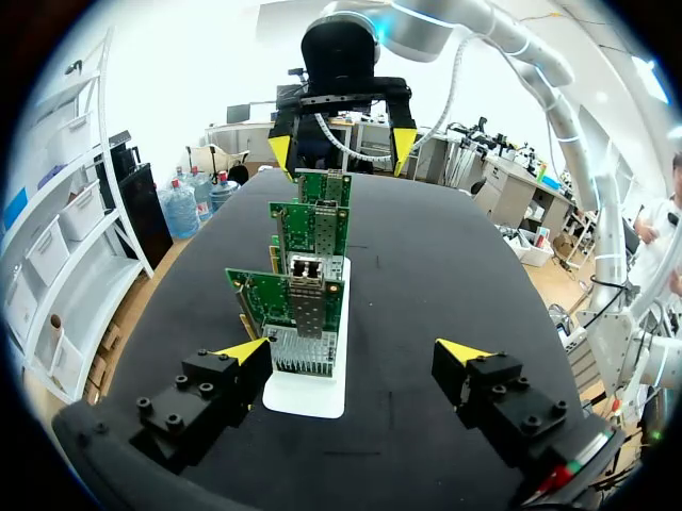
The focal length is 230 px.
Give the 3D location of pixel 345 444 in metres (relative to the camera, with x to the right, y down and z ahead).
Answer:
(-0.005, 0.173, 0.157)

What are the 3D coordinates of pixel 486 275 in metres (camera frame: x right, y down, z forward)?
(0.250, 0.028, 0.363)

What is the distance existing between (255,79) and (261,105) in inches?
17.06

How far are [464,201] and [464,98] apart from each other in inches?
104.71

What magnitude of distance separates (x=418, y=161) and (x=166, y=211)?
8.902ft

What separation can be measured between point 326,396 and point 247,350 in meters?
0.145

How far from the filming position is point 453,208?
0.557 m

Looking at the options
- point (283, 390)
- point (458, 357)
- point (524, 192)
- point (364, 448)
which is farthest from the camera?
point (524, 192)

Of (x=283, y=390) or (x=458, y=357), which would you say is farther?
(x=283, y=390)

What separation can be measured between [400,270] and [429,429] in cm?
23.6

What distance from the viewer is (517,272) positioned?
380 millimetres

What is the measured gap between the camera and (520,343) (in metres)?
0.251

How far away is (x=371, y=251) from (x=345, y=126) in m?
2.029

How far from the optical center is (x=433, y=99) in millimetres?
2182

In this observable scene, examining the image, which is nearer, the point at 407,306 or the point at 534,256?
the point at 407,306

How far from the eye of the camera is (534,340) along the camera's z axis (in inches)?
9.97

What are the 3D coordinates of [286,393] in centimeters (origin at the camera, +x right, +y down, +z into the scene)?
(-6.5, 13.2, 18.7)

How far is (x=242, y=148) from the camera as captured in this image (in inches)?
105.42

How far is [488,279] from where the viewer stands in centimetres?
35.3

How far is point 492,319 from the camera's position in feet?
0.932

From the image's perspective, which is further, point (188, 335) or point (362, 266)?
point (362, 266)

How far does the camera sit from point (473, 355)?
0.262 ft

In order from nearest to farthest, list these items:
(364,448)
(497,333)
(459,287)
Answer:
1. (364,448)
2. (497,333)
3. (459,287)
